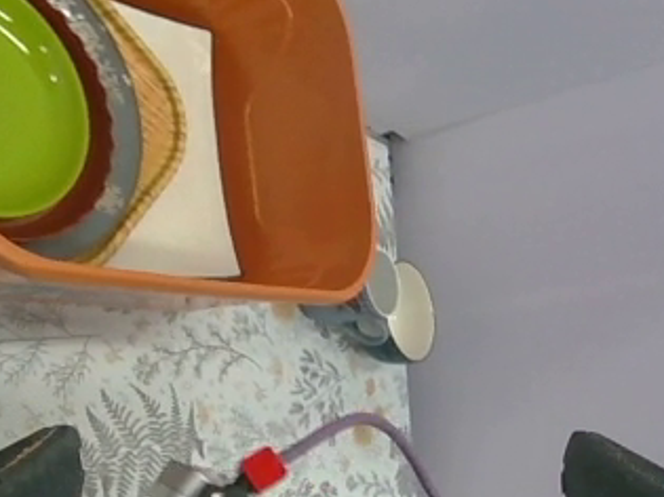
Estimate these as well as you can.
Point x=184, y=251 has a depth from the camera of 63.4 cm.
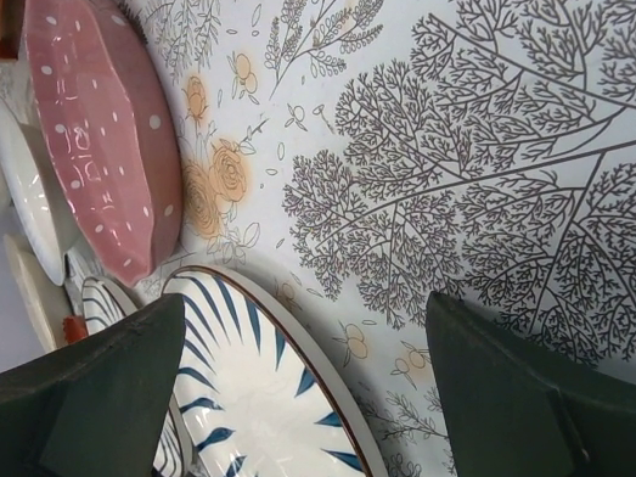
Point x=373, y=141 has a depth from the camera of 15.1 cm.
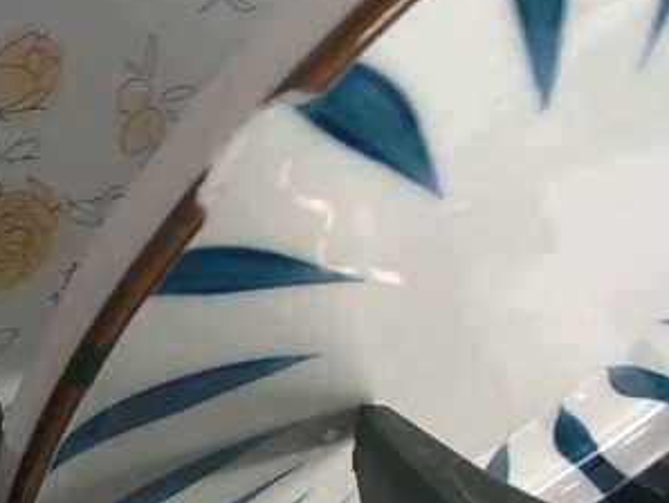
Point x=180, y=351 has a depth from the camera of 10.9 cm.
